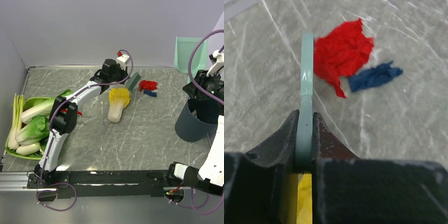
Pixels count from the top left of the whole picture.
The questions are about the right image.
To grasp the blue scrap at column 374, row 77, the gripper must open about 3.1 centimetres.
The red scrap at column 343, row 53 and the blue scrap at column 374, row 77 sit about 5.9 centimetres from each other.
